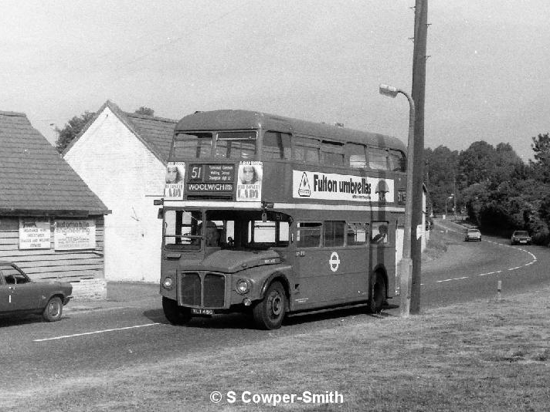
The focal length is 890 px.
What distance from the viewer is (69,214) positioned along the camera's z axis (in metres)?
27.0

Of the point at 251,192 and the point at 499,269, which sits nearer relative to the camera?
the point at 251,192

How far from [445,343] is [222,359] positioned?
3.91 m

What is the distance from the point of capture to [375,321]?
2029 centimetres

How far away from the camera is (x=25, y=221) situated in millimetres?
25769

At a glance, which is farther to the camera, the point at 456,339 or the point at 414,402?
the point at 456,339

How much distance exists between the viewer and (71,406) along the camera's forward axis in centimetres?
975

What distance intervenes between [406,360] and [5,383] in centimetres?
560

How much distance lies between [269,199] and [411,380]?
831 centimetres

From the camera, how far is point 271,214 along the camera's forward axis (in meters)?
19.1

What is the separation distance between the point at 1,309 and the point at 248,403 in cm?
1116

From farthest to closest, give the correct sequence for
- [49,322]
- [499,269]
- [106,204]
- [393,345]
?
[499,269] > [106,204] > [49,322] > [393,345]

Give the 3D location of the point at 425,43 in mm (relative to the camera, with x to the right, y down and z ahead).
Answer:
(3750, -4058, 22131)

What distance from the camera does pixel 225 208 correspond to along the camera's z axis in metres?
18.8

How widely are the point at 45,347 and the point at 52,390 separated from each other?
4.85 m

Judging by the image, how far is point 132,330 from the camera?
728 inches

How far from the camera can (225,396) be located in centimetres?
1008

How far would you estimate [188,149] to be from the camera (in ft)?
63.4

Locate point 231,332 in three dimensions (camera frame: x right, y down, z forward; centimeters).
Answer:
(-90, 263, 1835)

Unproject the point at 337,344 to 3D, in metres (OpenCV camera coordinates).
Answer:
(1.08, 2.40, 15.34)

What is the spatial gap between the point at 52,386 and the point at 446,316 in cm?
1121

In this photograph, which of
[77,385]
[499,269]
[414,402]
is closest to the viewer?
[414,402]

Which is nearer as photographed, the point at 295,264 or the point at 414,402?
the point at 414,402
